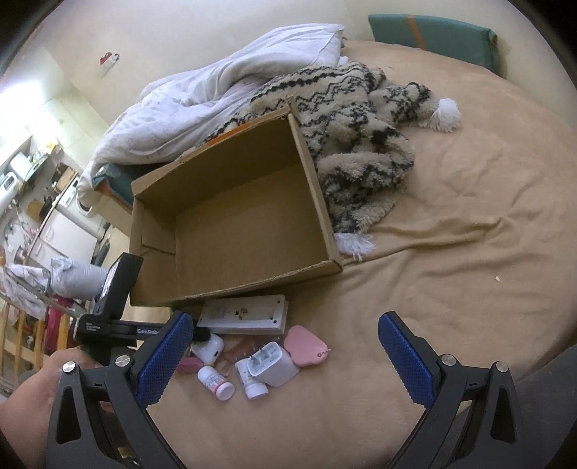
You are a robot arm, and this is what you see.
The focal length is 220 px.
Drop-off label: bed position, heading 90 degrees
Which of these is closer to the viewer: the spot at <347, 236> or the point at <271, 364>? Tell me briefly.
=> The point at <271, 364> is closer.
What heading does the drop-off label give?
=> The label gives a heading of 90 degrees.
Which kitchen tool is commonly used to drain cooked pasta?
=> A colander.
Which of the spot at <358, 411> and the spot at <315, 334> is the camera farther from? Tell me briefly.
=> The spot at <315, 334> is more distant.
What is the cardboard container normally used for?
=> It is normally used for storing or carrying things.
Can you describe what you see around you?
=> I'm looking at a bed with a beige sheet, where an open cardboard box sits near a group of small white and pink items. A patterned knitted textile with tassels and some white bedding lie behind the box. Blue gripper fingers show at the bottom, and a cluttered area of the room is visible on the left.
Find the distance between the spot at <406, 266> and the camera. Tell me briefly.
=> Close to 9.2 inches.
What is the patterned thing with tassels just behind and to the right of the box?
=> It is a knitted or woven textile, such as a throw blanket.
